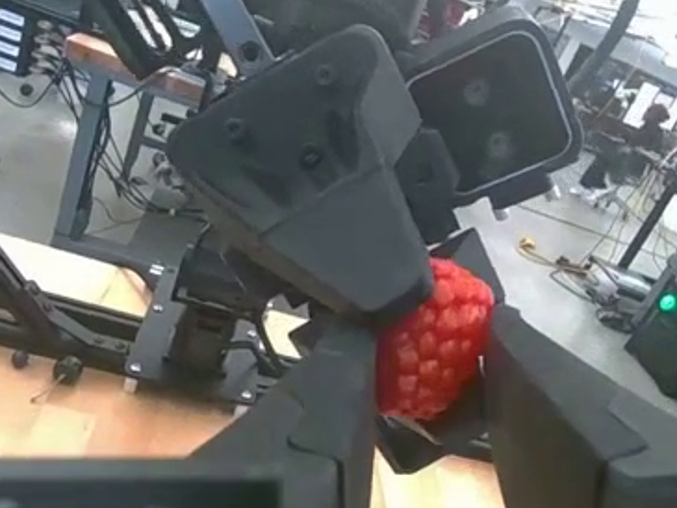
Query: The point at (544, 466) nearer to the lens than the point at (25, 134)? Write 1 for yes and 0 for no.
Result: 1
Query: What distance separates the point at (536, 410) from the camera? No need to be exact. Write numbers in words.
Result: seventy-three millimetres
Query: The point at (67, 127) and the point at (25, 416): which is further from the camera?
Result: the point at (67, 127)
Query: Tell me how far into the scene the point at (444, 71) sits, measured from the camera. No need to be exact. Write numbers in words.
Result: one hundred ninety-five millimetres
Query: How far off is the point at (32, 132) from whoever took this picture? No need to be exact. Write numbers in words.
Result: two thousand seven hundred seventy-two millimetres
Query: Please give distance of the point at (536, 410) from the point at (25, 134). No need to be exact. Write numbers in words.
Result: three thousand fifty-six millimetres
